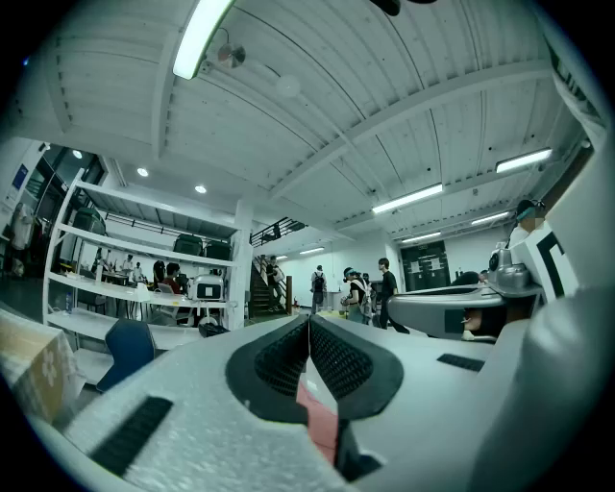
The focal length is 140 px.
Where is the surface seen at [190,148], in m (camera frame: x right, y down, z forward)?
(-1.598, -1.309, 1.446)

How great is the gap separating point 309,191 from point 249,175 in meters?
1.095

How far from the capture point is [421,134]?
4.162 feet

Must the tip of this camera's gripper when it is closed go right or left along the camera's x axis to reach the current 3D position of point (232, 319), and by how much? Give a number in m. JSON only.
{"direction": "left", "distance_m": 0.964}

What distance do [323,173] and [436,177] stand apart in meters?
2.029

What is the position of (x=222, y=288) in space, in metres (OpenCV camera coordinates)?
(-0.863, 0.456, 1.314)

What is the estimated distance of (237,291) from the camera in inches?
67.91

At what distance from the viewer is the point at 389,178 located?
211.6 cm

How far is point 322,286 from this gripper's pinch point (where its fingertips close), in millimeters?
4383

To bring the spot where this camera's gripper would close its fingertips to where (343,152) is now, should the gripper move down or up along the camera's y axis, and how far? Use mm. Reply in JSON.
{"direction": "up", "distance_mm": 1132}

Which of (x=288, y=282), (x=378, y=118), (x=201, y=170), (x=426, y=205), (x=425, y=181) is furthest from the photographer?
(x=288, y=282)

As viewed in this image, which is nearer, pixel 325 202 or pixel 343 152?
pixel 343 152

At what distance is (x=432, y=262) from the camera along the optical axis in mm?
4575

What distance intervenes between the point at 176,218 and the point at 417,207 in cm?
440.7

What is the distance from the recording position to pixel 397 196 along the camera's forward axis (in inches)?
100.92

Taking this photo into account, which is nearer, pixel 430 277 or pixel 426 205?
pixel 426 205

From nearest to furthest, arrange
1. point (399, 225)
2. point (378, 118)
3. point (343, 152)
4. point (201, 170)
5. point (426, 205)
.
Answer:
point (378, 118), point (343, 152), point (201, 170), point (426, 205), point (399, 225)

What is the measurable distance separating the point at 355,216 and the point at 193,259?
3.339 metres

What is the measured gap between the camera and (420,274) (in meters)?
4.809

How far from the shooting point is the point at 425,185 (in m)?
2.173

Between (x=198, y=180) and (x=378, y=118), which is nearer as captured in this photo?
(x=378, y=118)

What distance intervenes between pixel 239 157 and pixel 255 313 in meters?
3.929

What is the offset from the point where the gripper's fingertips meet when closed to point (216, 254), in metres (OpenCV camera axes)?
(-1.013, 0.060, 1.340)

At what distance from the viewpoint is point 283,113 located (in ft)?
3.987

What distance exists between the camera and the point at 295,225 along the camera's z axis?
18.368 feet

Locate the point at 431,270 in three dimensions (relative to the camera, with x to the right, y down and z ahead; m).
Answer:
(4.806, 1.032, 4.557)

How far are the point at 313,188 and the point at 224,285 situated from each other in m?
2.121
